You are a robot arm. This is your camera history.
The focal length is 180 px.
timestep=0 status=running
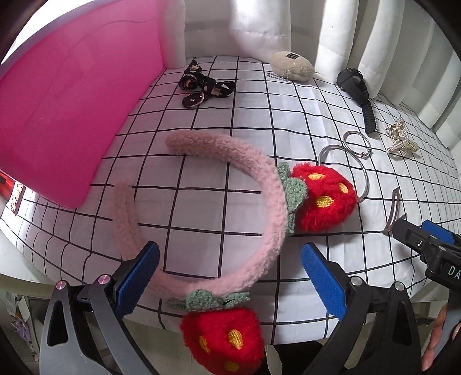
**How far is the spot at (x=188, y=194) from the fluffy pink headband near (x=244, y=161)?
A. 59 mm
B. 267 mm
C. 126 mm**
A

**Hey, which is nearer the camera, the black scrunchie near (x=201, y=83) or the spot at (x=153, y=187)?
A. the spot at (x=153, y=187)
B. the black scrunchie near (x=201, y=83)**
A

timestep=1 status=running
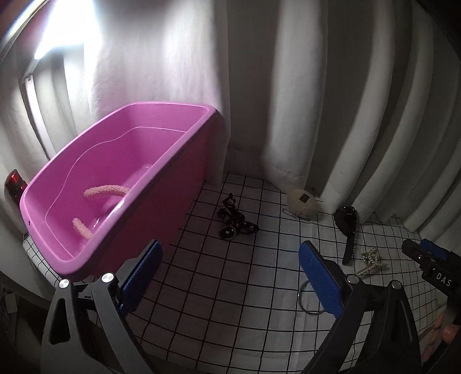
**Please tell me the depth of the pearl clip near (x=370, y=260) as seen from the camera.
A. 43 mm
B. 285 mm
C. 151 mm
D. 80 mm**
B

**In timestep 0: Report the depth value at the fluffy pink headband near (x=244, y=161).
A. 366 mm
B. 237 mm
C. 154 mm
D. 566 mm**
C

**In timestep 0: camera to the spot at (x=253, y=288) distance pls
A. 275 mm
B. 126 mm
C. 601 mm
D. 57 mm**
B

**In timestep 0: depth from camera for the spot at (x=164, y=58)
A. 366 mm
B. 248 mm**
B

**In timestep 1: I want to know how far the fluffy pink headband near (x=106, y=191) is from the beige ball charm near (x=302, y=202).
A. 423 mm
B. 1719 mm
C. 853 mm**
A

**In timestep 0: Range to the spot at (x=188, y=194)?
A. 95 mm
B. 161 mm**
B

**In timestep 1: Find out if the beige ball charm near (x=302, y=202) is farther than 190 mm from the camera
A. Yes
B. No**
A

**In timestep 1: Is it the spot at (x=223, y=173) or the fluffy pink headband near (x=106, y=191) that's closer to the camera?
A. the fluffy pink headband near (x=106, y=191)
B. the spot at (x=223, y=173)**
A

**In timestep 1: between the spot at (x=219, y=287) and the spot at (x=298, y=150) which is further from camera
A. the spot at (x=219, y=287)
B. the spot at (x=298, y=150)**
B

